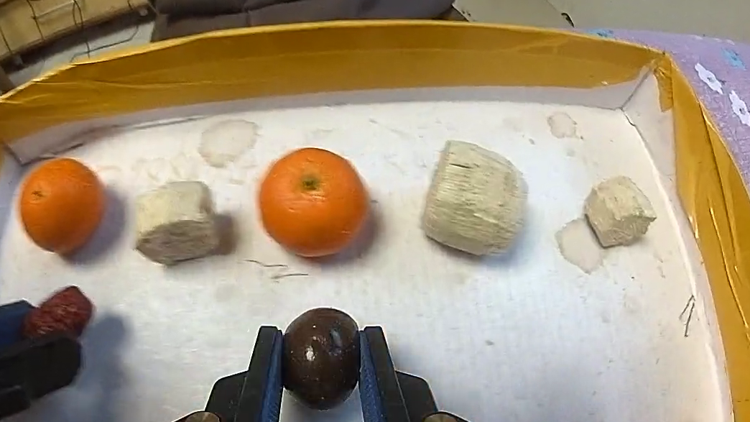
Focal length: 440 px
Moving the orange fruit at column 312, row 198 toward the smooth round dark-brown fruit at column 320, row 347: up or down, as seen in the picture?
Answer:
down
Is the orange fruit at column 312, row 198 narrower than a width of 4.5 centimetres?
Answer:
yes
